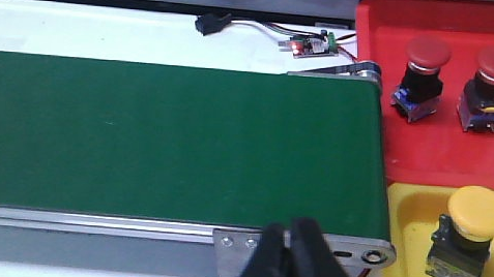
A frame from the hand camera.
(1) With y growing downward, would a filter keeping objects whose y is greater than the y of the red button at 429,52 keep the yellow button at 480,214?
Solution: Yes
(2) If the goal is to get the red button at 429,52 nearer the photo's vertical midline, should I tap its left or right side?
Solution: Right
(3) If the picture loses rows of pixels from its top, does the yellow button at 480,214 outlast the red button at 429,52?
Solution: Yes
